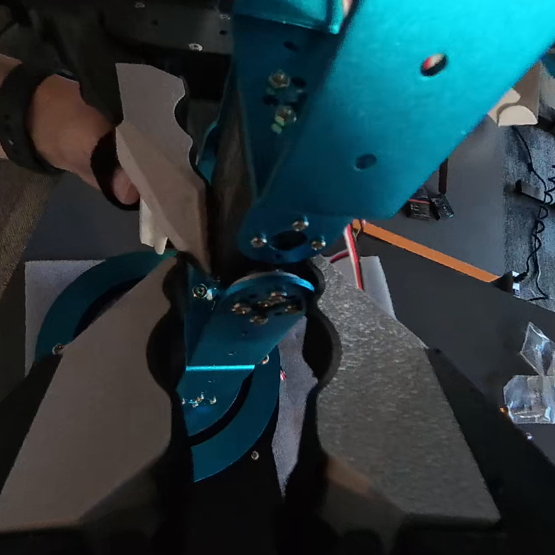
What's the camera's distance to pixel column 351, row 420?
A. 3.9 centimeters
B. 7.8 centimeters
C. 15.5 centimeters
B
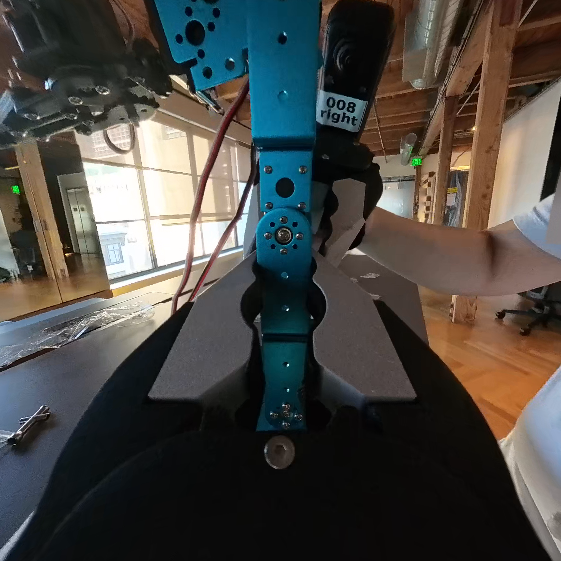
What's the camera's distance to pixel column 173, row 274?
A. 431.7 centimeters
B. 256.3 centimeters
A
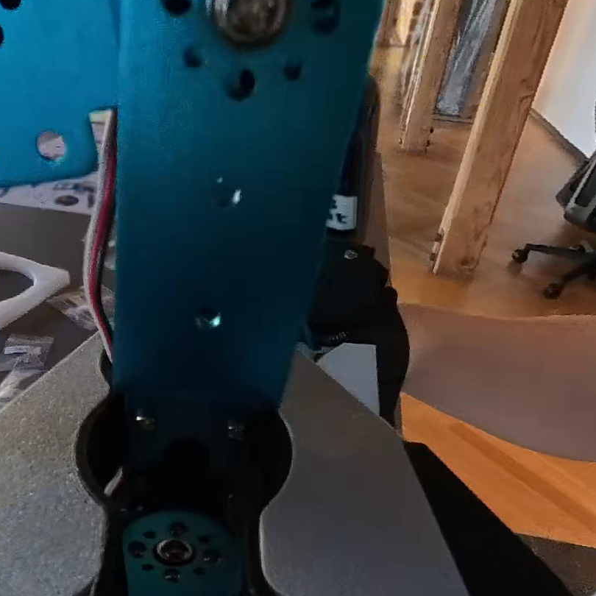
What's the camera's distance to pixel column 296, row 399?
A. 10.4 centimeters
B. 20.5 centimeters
A
